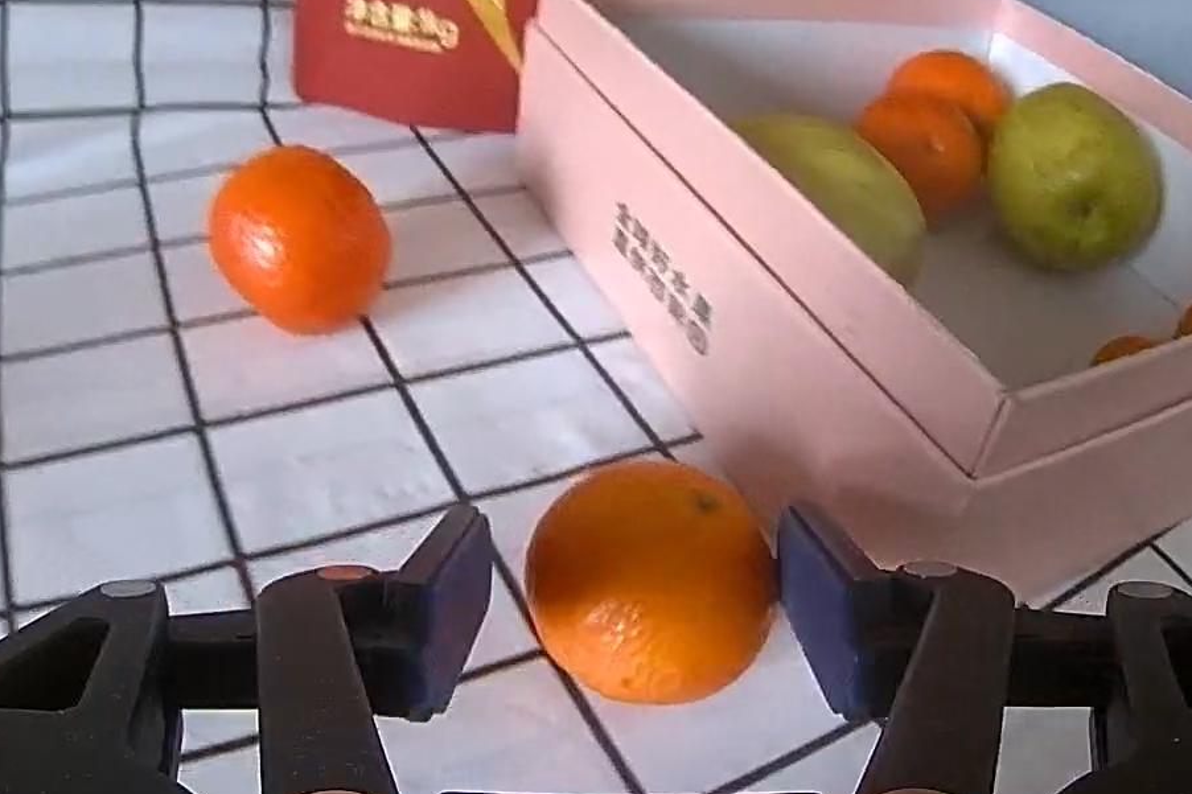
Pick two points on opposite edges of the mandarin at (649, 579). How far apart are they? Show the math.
True size: about 3.5 cm
Endpoints: (637, 461), (662, 706)
Size in the image = sqrt((662 - 637)^2 + (706 - 461)^2) = 246 px
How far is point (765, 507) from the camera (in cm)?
20.4
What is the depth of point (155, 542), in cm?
17.6
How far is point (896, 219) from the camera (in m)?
0.225
